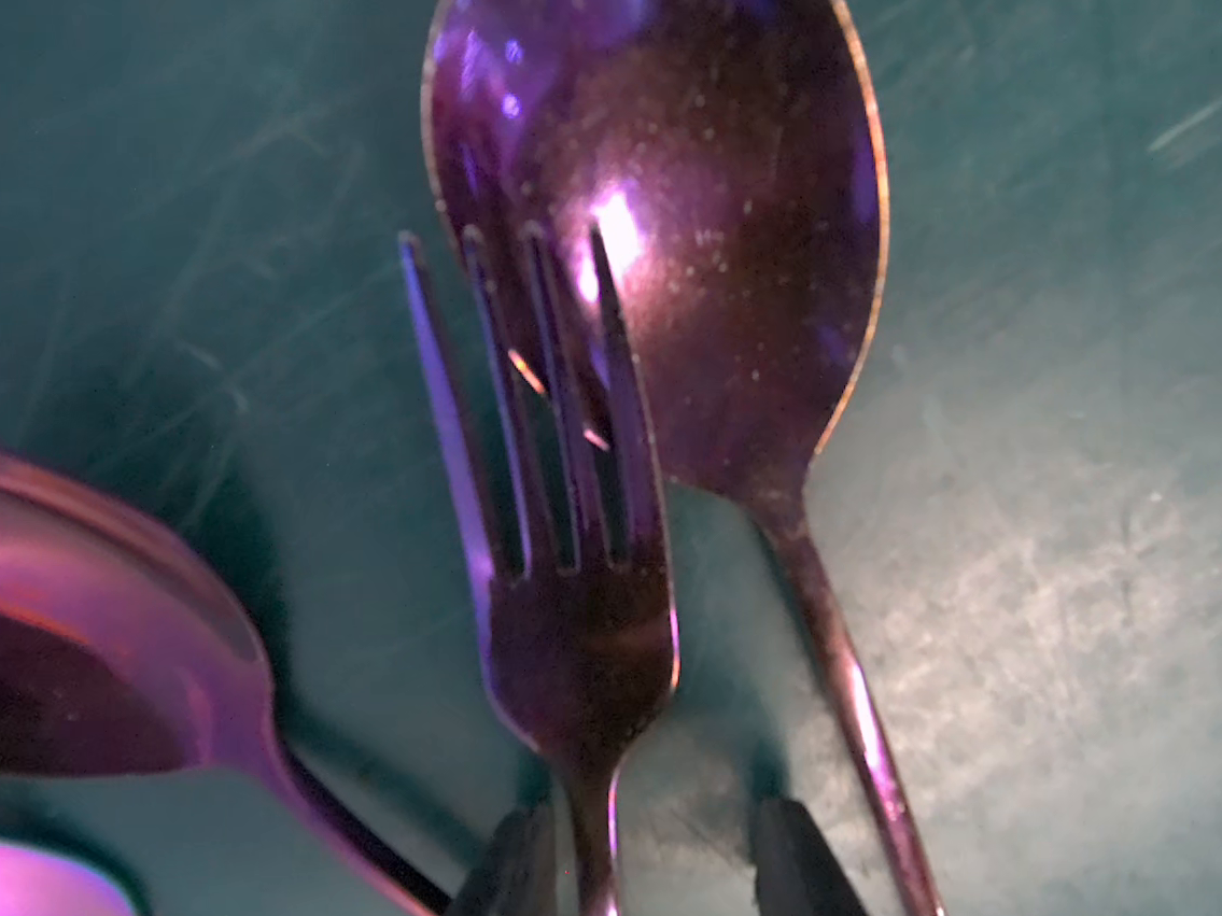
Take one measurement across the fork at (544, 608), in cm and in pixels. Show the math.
Actual span ≈ 2.3 cm
Opposite edges: (477, 622), (670, 584)
Span in pixels = √((670 - 477)² + (622 - 584)²) = 197 px
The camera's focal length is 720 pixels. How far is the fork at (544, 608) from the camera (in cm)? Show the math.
Depth = focal length · actual span / span in pixels = 720 · 2.3 / 197 = 8.4 cm
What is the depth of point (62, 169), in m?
0.075
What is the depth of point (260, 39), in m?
0.072
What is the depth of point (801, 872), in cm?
7.6
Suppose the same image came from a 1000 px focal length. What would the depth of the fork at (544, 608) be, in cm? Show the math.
Depth = focal length · actual span / span in pixels = 1000 · 2.3 / 197 = 11.7 cm
